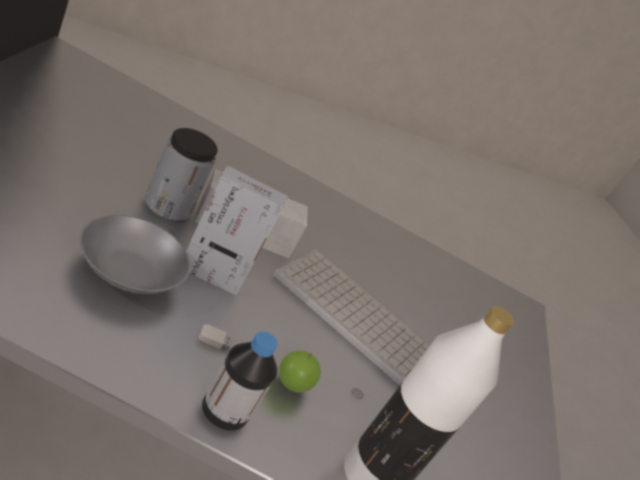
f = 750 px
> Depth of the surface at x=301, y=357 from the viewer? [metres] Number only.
1.042
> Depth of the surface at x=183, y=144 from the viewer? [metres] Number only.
1.174
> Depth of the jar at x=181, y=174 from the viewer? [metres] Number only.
1.187
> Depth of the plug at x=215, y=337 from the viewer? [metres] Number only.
1.059
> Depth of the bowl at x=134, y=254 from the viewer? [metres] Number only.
1.130
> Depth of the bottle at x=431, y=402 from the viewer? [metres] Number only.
0.878
